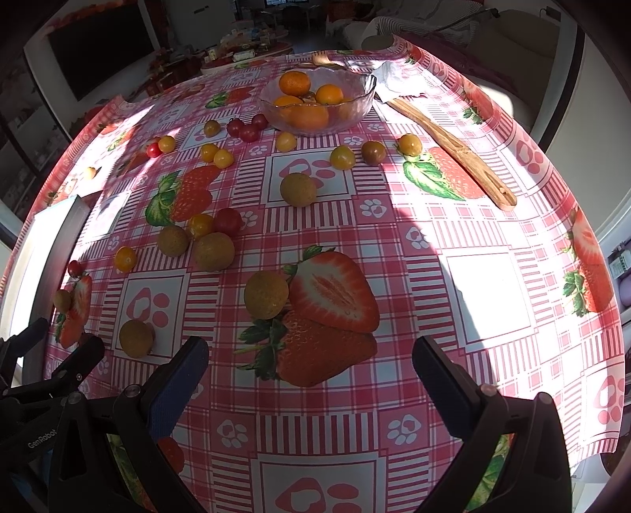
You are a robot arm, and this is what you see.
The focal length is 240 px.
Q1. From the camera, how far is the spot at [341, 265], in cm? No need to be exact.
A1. 15 cm, roughly.

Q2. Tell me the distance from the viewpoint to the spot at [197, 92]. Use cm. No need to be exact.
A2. Somewhere near 37 cm.

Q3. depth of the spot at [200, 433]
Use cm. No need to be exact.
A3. Its depth is about 11 cm.

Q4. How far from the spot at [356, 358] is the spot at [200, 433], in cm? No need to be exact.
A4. Straight line: 11 cm.

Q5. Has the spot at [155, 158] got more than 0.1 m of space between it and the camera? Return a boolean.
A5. True

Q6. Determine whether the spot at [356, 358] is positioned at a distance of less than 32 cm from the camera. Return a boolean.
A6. True

